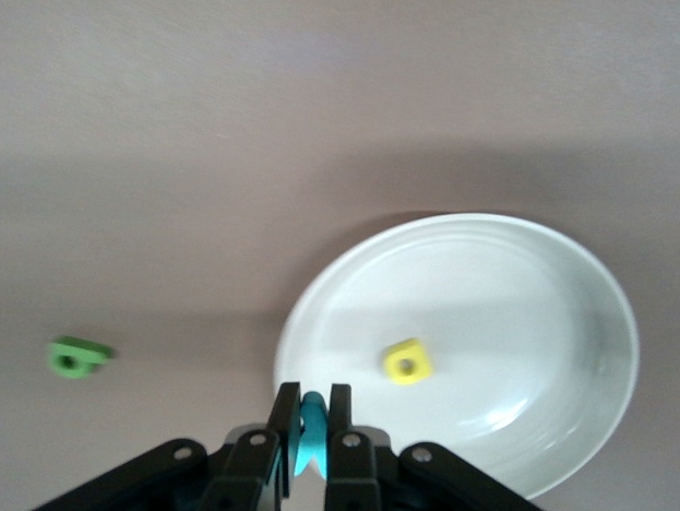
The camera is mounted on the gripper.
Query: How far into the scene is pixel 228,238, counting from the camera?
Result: 23.8 centimeters
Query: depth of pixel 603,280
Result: 21.4 centimeters
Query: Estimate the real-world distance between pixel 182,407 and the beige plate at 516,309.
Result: 21.9 centimeters
